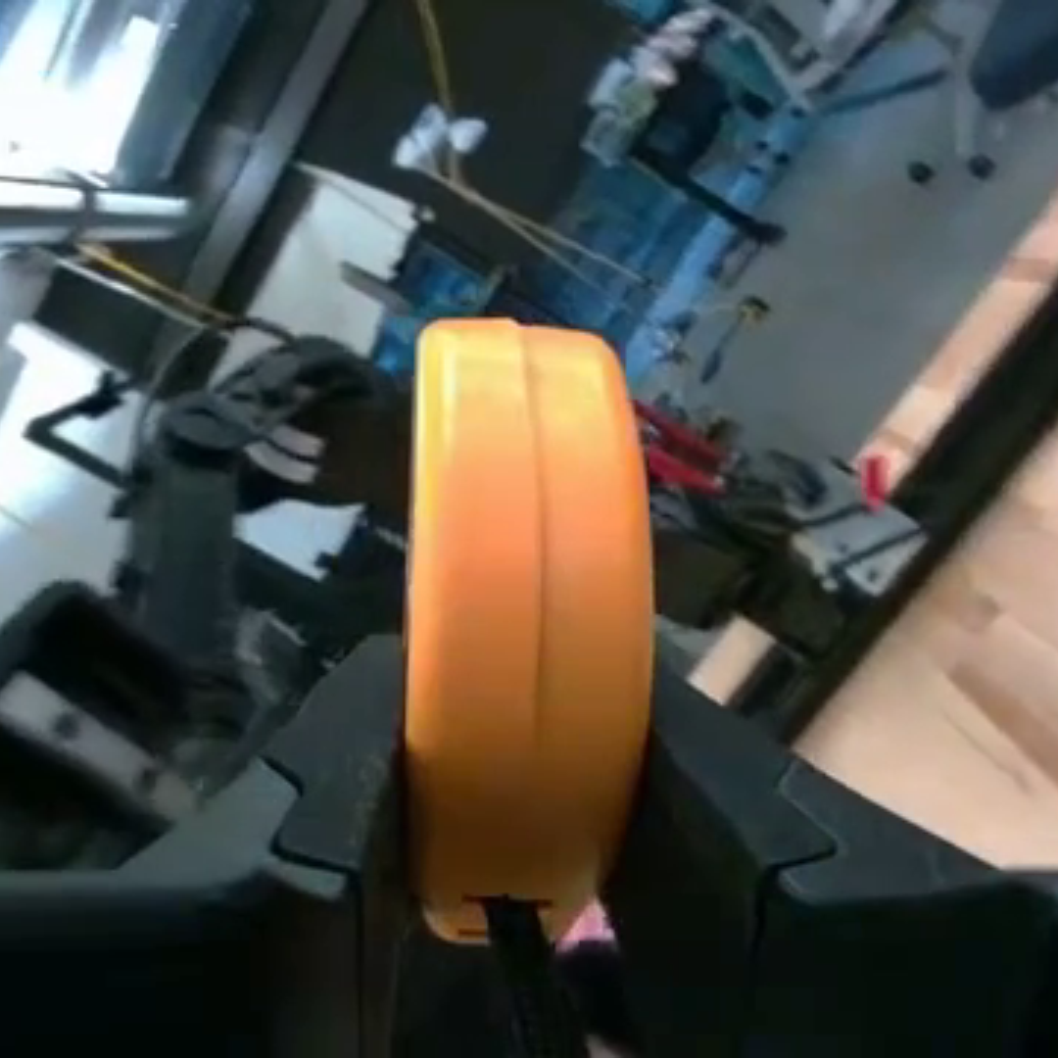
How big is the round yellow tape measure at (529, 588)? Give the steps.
Real size ≈ 5.5 cm
Endpoints: (529, 327), (529, 900)
Apparent size = 900 − 327 = 573 px
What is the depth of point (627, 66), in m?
3.845
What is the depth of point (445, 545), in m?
0.081
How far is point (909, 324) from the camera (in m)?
2.569
